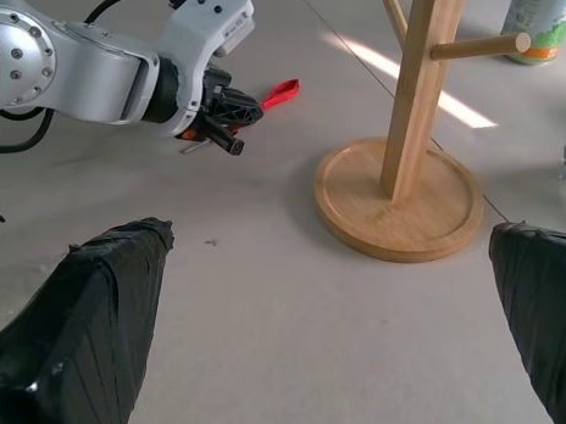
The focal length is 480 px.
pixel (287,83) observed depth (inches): 19
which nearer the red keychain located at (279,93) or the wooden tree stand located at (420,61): wooden tree stand
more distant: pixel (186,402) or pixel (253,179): pixel (253,179)
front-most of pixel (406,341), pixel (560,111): pixel (406,341)
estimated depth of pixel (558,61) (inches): 21
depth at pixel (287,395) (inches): 10
